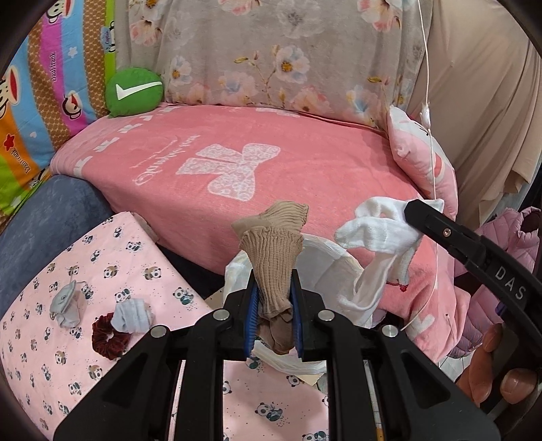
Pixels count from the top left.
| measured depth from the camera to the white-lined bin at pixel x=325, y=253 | 15.2 in |
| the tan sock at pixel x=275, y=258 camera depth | 4.6 in |
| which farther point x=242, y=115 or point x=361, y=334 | point x=242, y=115 |
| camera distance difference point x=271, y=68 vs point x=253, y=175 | 8.8 in |
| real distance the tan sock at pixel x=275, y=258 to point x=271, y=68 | 35.4 in |
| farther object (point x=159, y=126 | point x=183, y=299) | point x=159, y=126 |
